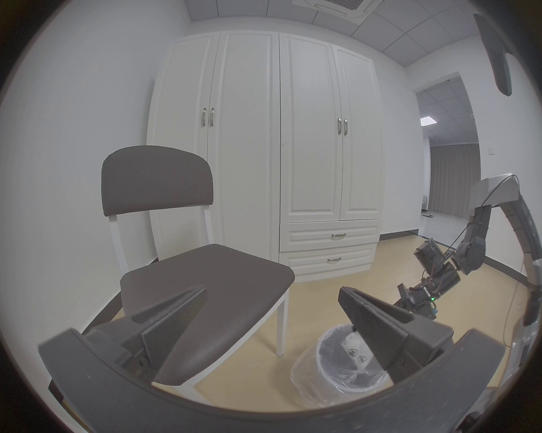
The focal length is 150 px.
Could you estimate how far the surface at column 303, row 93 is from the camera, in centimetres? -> Around 69.8cm
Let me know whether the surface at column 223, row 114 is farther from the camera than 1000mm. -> No
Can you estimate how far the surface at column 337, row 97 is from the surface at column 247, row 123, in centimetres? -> Around 61.1cm
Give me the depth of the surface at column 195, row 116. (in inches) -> Around 25.7in
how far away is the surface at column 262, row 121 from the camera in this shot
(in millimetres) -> Around 713mm
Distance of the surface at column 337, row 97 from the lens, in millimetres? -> Around 721mm
